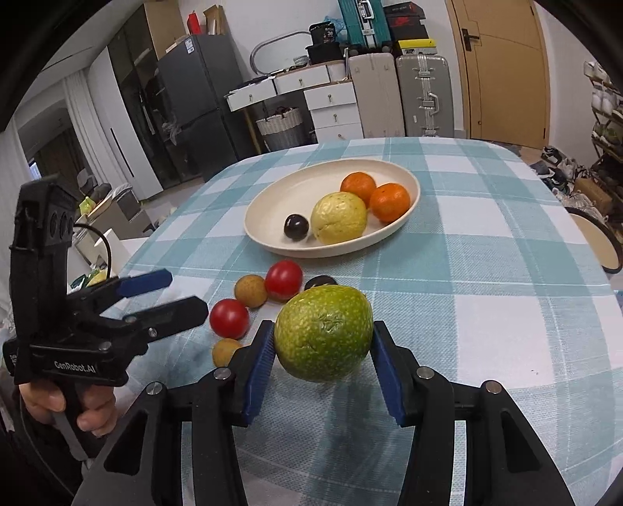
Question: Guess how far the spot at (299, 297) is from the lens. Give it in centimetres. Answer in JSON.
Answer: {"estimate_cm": 11.0}

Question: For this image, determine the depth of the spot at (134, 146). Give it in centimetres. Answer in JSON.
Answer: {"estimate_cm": 190.7}

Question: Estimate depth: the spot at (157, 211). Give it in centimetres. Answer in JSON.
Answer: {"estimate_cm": 211.1}

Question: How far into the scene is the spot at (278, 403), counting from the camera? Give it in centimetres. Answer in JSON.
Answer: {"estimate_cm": 13.2}

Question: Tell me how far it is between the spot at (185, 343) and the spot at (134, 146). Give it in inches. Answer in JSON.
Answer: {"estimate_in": 124.3}

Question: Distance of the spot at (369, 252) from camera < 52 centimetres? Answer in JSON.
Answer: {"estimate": true}

